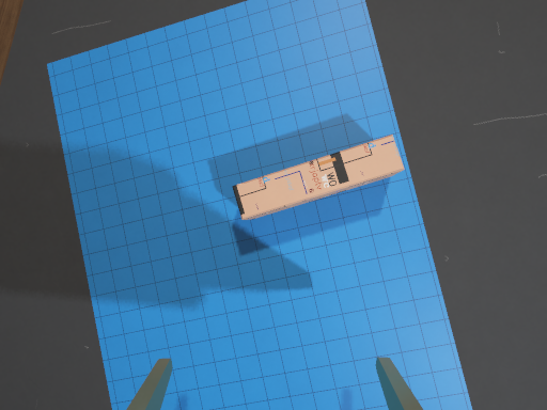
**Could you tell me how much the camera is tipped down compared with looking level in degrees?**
82

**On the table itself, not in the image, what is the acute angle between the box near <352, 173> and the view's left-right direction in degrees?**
17

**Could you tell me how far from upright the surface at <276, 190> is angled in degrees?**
90

